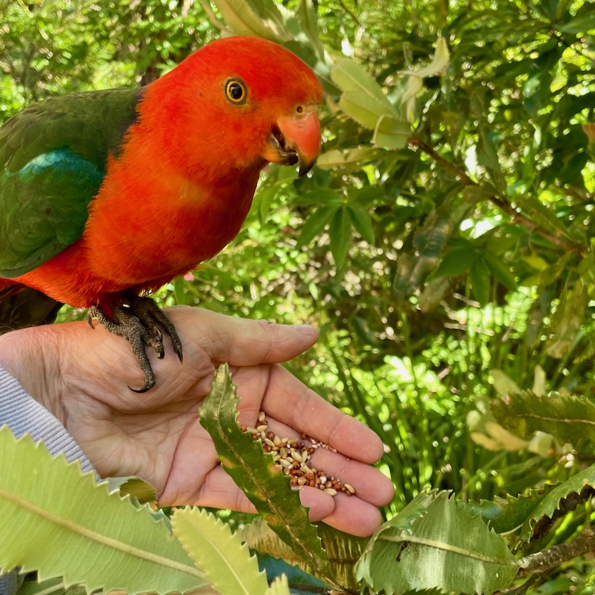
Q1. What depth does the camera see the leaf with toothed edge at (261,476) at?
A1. The leaf with toothed edge at (261,476) sits about 300mm away.

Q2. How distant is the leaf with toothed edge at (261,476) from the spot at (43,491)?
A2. Straight line: 79mm.

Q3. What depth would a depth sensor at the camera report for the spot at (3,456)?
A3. About 238mm.

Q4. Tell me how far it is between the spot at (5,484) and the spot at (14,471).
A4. About 4mm, straight-line.

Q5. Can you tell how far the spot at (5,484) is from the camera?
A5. The spot at (5,484) sits about 238mm away.

